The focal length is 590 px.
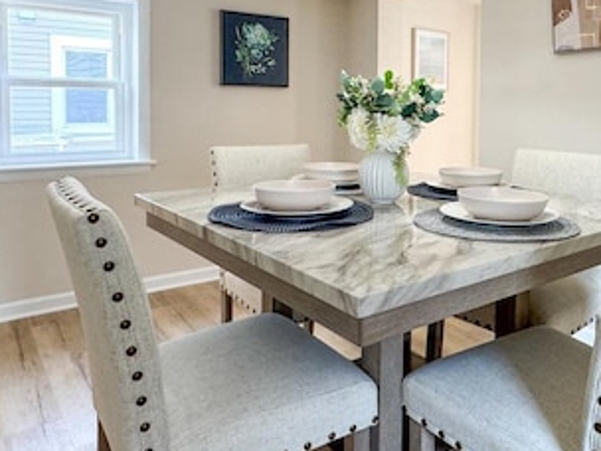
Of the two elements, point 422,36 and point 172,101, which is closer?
point 172,101

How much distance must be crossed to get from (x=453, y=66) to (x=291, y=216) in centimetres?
396

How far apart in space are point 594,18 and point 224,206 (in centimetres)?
208

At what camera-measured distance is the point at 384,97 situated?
5.47 feet

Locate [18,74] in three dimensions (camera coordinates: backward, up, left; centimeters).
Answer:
(-349, 83, 151)

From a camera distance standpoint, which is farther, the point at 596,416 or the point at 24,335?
the point at 24,335

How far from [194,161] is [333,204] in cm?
251

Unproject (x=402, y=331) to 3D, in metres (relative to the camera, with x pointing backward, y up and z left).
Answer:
(-1.07, -0.19, -0.19)

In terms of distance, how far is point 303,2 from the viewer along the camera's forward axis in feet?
13.9

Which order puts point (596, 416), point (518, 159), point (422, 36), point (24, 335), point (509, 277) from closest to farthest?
point (596, 416)
point (509, 277)
point (518, 159)
point (24, 335)
point (422, 36)

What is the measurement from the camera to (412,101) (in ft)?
5.49

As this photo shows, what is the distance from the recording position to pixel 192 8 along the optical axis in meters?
3.85

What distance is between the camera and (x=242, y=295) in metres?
2.26

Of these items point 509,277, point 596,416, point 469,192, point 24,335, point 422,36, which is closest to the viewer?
point 596,416

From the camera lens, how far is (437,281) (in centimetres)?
103

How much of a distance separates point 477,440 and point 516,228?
19.7 inches

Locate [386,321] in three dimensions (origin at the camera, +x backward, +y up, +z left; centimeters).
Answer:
(-103, -17, -16)

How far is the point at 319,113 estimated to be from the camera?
441cm

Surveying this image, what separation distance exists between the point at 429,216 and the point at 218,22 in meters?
2.84

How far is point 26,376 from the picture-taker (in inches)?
111

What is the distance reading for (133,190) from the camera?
385 cm

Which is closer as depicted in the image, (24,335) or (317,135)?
(24,335)

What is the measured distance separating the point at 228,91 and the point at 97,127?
2.76 feet
